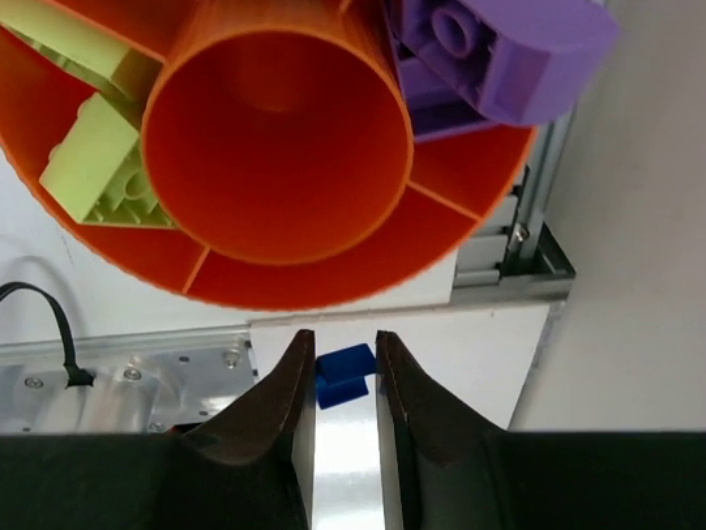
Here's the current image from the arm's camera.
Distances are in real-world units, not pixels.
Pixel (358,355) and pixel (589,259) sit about two hundred thirteen millimetres from each other.
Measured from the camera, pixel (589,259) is two hundred ninety-nine millimetres away.
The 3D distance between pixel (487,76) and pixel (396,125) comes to twenty-five millimetres.
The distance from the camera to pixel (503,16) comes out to one hundred twelve millimetres.
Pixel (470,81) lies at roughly one hundred thirty-four millimetres from the camera.
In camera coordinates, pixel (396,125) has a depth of one hundred twenty-five millimetres.
